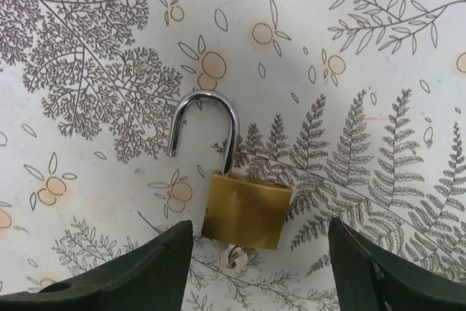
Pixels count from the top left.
[request] How big is the sideways gap from the hand to the brass padlock near (245, 212), and which way? [inches]
[reply] Left 0.3 inches
[request] In this picture, how far from the camera is the brass padlock near (245, 212)? [inches]
[reply] 5.8 inches
